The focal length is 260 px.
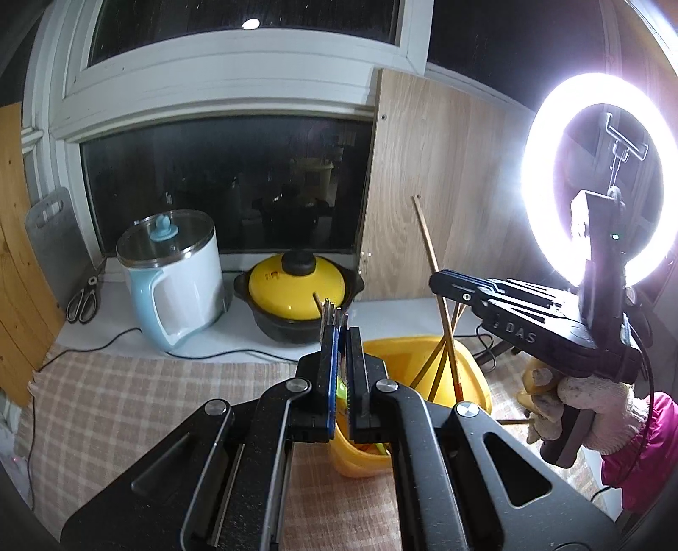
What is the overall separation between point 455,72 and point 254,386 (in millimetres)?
649

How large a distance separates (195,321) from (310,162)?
338mm

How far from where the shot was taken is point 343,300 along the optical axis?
38.3 cm

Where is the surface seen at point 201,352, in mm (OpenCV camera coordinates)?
(-209, 126, 340)

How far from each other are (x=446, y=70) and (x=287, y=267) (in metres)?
0.474

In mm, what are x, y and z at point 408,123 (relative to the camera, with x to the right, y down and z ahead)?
(106, -226, 354)

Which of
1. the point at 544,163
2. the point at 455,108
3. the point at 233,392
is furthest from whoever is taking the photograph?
the point at 455,108

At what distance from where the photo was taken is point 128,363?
0.282 meters

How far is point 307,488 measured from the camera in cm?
20.8

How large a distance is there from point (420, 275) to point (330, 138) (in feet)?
1.016

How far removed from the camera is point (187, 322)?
336 millimetres

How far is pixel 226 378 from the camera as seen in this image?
12.34 inches

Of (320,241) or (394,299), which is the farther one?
(320,241)

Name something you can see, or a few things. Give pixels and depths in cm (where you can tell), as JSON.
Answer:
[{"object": "wooden board", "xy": [440, 178], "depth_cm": 40.7}, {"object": "yellow-lidded black pot", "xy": [296, 293], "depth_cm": 34.5}, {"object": "yellow utensil holder", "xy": [470, 369], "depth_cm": 21.4}, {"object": "bright ring light", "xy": [601, 178]}]

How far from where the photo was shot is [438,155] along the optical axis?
0.387m

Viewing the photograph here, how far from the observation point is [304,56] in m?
0.292

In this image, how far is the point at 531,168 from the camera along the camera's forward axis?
0.200 metres
